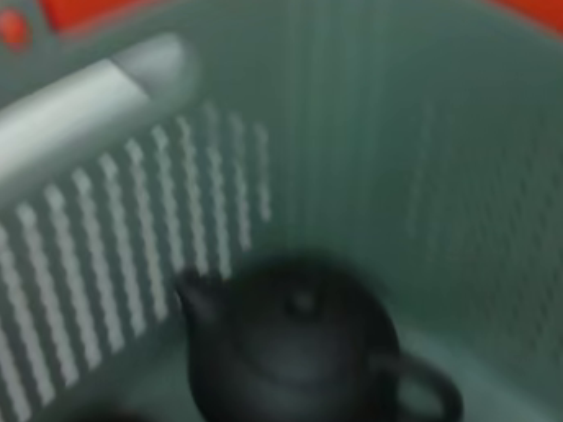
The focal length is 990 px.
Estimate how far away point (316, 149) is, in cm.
37.6
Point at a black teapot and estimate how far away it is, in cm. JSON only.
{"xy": [298, 365], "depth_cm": 35.1}
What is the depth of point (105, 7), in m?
0.29
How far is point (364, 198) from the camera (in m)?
0.39
